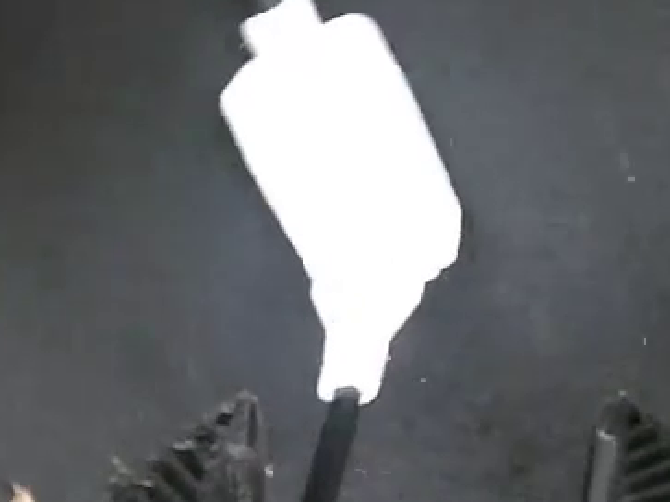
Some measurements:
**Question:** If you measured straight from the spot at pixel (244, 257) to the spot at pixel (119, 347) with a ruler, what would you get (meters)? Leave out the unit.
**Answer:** 0.042

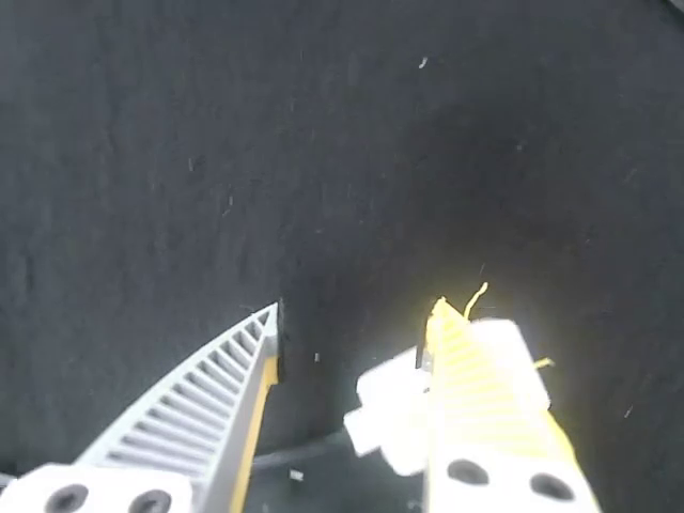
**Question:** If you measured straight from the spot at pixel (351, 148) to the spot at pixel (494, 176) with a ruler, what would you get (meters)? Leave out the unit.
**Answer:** 0.052

